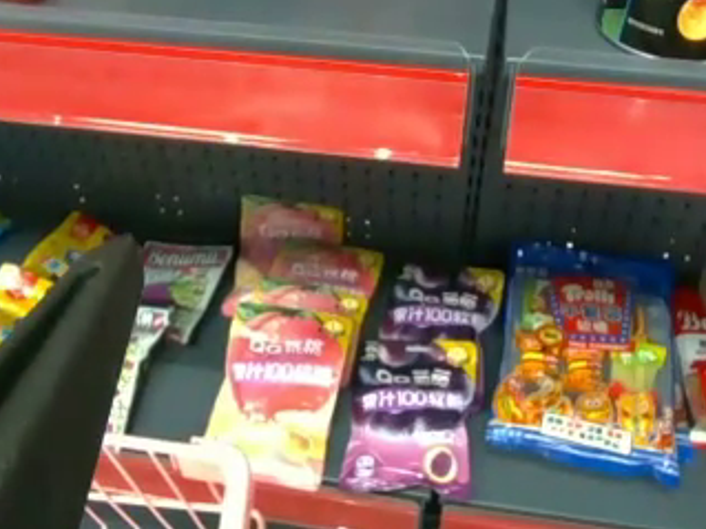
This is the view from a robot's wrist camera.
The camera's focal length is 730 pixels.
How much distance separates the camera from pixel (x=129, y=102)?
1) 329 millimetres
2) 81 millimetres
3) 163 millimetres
1
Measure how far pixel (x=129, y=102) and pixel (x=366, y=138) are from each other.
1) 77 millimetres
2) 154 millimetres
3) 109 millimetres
3
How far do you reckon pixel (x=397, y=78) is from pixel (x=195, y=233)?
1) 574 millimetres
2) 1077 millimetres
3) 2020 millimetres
1
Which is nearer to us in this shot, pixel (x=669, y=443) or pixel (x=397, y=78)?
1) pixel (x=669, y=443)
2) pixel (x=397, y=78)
2
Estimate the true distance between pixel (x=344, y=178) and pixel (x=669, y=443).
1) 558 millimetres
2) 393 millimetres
2
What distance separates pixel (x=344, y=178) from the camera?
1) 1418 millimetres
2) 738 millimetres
2
